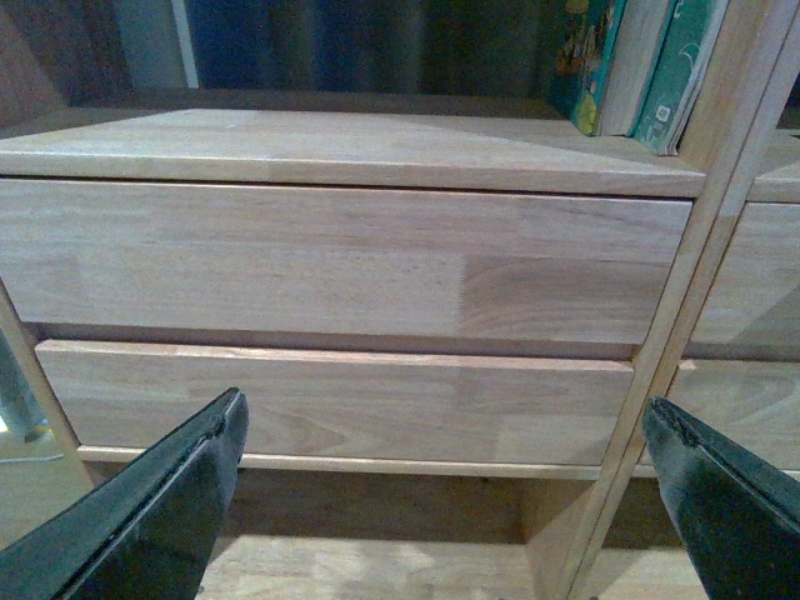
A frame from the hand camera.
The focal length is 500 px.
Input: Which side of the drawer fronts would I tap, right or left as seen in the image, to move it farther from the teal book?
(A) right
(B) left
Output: A
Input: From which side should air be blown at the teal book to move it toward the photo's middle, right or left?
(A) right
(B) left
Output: A
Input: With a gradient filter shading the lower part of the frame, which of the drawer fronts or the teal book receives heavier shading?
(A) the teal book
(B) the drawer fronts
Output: B
